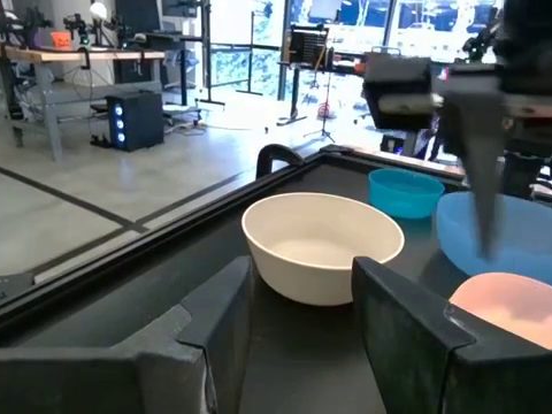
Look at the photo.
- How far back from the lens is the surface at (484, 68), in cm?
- That's 19.9 centimeters.
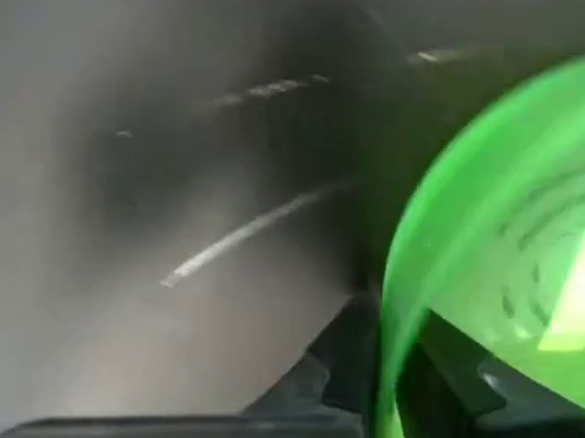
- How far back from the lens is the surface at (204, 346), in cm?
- That's 11.7 centimeters.
